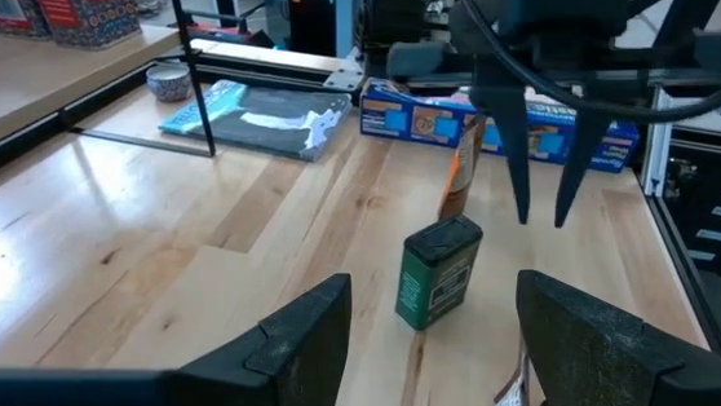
### From the wrist camera view, how far is the dark lid from the fingertips, in cm? Number only.
19.0

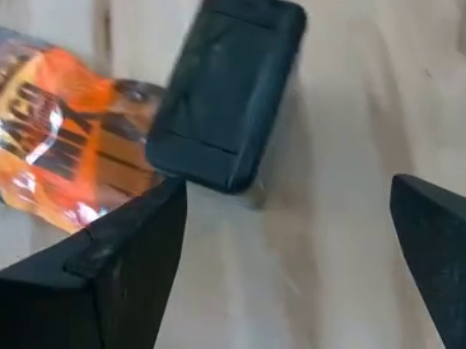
### From the wrist camera view, how far is the crinkled orange foil packet from the fingertips, in cm? Number only.
12.7

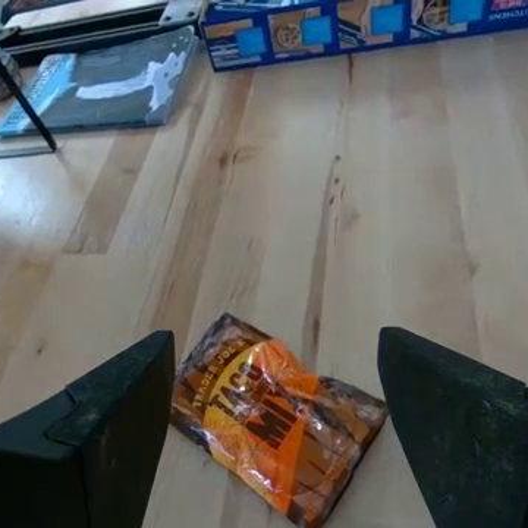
### From the wrist camera view, how far is the packet located at 280,423 from the fingertips, in cm? Number only.
15.7

